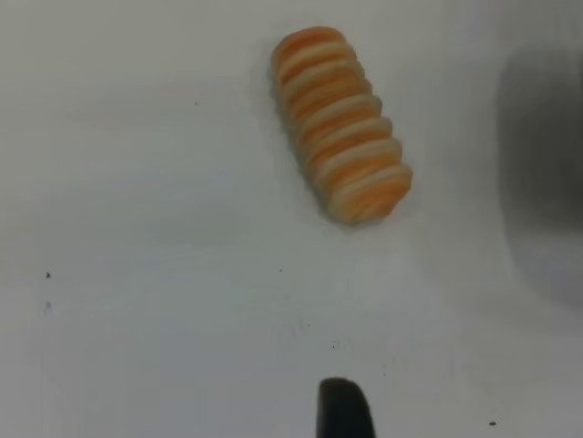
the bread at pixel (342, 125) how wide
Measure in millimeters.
65 mm
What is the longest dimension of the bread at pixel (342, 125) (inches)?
5.7 in
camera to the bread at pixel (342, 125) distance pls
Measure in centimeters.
45.2 cm
